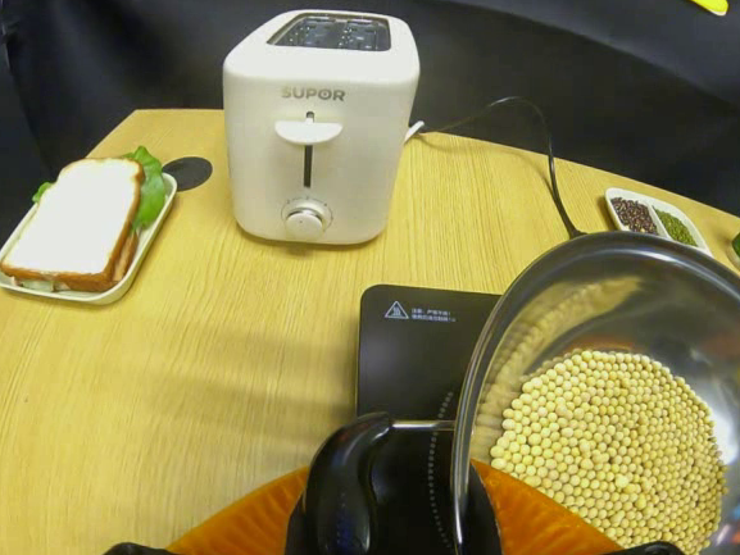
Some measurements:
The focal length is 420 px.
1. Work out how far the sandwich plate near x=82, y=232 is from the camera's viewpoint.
22.6 centimetres.
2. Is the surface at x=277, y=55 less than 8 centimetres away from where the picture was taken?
No.
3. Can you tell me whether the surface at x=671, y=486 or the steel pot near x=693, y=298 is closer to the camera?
The surface at x=671, y=486.
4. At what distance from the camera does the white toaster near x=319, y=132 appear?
21.3 centimetres.
